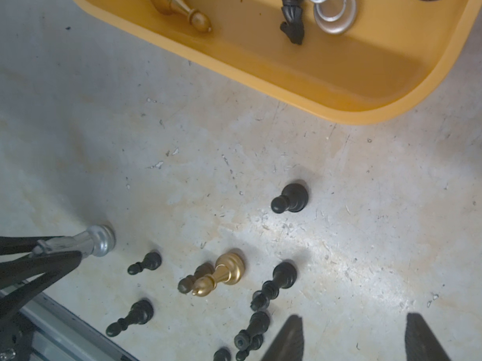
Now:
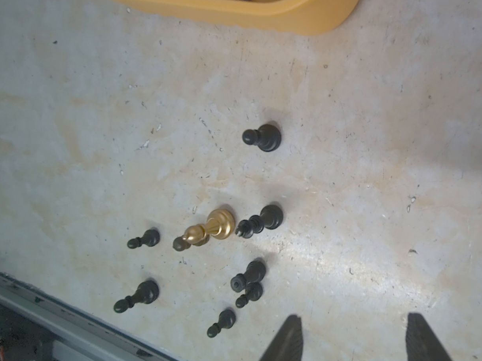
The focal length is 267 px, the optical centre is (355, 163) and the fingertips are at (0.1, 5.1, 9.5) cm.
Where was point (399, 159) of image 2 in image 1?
[428, 255]
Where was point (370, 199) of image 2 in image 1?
[391, 285]
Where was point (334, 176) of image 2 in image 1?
[358, 252]
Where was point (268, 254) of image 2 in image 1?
[274, 309]
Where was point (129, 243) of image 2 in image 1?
[130, 269]
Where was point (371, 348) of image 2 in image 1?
out of view
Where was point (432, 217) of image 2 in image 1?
[451, 318]
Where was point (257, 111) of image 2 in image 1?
[286, 165]
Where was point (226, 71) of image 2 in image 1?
[259, 115]
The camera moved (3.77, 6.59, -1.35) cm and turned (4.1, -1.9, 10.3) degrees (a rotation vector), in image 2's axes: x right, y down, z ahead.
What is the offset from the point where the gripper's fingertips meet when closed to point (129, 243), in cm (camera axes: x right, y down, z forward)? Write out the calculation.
In image 1: (130, 269)
Lens distortion: small
With the camera's turn undone = (130, 269) rotated by (-4.1, 1.9, -10.3) degrees = (161, 327)
Shift in y = 327 − 243 = 84 px
Pixels from centre = 327 − 163 = 164 px
Depth = (focal length × move down − pixels from centre × move ahead) ÷ shift = (267 × 6.59 − 164 × (-1.35)) ÷ 84 = (1759.53 − (-221.4)) ÷ 84 = 1980.93 ÷ 84 = 23.6 cm
Right of the camera ≈ -20.0 cm
Down from the camera ≈ 6.6 cm
Offset = (right, down, depth) − fingertips = (-20.0, 6.6, 23.6) − (0.1, 5.1, 9.5) = (-20.1, 1.5, 14.1) cm
Would the fingertips close on that exact spot? no
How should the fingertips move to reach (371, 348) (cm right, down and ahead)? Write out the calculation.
In image 1: out of view, so can't triangulate
Depth ≈ 21.6 cm
Right of the camera ≈ 1.3 cm
Down from the camera ≈ 14.0 cm
Offset = (right, down, depth) − fingertips = (1.3, 14.0, 21.6) − (0.1, 5.1, 9.5) = (1.2, 8.9, 12.1) cm
Would the fingertips close on that exact spot? no
